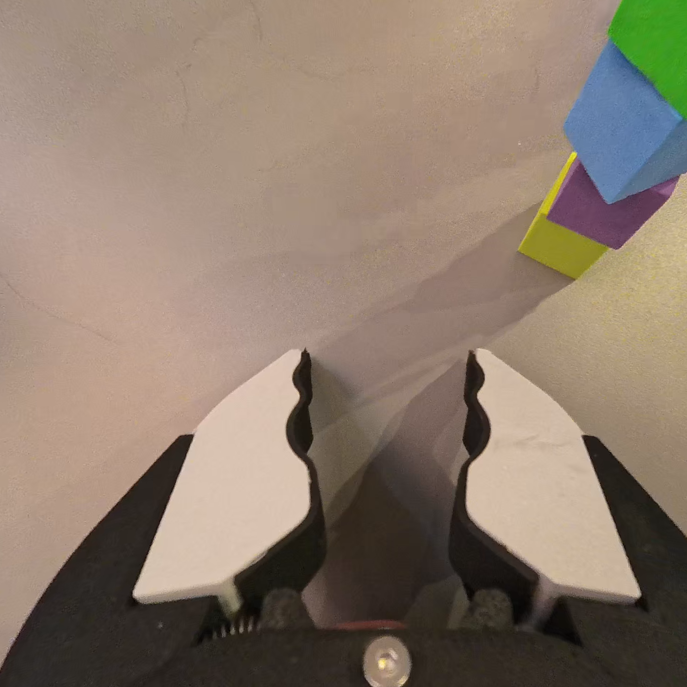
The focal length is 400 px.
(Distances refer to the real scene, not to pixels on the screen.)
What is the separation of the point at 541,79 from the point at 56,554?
0.257m

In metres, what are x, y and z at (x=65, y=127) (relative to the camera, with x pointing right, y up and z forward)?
(-0.110, 0.085, 0.186)

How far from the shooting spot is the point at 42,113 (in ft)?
0.620

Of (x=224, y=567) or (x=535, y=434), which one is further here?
(x=535, y=434)

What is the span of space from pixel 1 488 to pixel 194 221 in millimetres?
117

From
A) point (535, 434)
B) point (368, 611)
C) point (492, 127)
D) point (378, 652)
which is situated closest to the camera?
point (378, 652)

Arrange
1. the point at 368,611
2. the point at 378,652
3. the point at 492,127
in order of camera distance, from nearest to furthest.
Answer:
the point at 378,652 < the point at 368,611 < the point at 492,127

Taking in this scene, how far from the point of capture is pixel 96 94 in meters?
0.189

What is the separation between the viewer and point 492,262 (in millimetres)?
151

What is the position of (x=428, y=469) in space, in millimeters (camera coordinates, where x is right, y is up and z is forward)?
(31, -45, 132)

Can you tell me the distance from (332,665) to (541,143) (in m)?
0.187

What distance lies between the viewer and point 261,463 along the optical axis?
8.3 cm

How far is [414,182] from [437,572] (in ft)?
0.479

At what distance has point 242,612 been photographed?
0.205 feet

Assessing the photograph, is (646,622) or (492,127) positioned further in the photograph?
(492,127)

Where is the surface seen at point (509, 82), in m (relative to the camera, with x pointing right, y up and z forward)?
(0.071, 0.108, 0.171)

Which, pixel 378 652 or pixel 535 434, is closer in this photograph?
pixel 378 652

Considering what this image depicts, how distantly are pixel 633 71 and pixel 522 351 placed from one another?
84 millimetres

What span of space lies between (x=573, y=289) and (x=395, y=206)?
7.6cm

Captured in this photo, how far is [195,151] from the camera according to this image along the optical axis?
177 mm

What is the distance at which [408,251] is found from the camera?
6.14 inches

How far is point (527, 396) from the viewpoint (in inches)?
3.81

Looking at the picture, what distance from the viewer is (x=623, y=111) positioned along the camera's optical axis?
0.086 m
